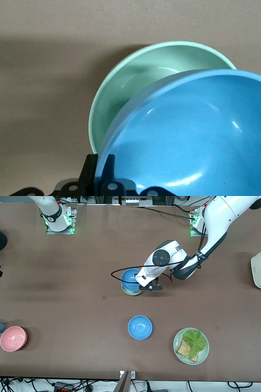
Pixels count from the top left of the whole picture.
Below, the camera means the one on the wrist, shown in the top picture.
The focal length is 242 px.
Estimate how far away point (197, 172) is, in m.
0.166
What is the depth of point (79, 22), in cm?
21.7
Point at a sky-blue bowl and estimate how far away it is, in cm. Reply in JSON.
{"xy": [213, 148], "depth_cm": 16.2}
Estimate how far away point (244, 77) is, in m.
0.135
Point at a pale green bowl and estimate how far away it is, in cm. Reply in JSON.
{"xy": [126, 93], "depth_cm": 21.6}
